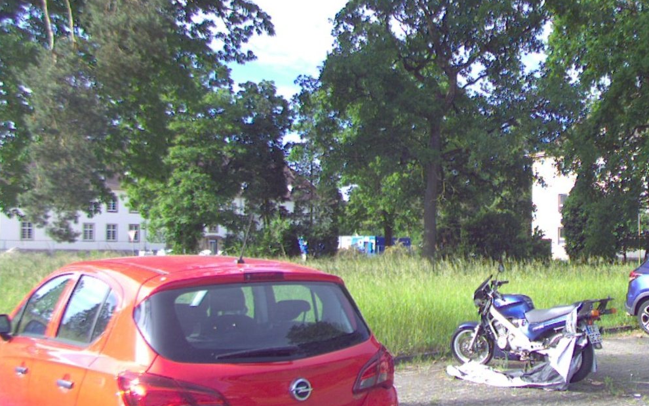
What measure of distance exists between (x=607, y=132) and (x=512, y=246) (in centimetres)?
1019

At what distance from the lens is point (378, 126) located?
97.1ft

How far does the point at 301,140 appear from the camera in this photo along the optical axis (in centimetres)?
5245

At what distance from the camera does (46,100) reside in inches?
805

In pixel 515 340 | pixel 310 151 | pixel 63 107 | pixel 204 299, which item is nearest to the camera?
pixel 204 299

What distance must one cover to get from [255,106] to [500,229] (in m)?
25.8

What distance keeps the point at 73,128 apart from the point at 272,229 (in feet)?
95.6

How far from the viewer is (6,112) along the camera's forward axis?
83.2 feet

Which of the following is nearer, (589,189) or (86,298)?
(86,298)

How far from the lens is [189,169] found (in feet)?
162

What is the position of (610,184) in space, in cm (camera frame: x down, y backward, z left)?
(-111, -3692, -1706)

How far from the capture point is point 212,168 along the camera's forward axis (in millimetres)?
51625

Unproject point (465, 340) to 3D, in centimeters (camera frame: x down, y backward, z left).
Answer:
(172, -820, -184)

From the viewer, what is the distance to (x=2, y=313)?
4787 millimetres

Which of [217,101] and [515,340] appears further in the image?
[217,101]

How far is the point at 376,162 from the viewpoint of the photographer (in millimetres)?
25667

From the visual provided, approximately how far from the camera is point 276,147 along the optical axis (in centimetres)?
5319

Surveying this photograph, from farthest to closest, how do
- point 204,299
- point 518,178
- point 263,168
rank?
point 263,168 → point 518,178 → point 204,299

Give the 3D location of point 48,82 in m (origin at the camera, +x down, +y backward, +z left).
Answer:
(-3.15, -19.72, 7.49)

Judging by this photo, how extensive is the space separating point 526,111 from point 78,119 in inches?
628

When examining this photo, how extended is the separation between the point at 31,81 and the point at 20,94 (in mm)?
3724

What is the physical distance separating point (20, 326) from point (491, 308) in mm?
5155

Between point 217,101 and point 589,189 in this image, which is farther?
point 217,101
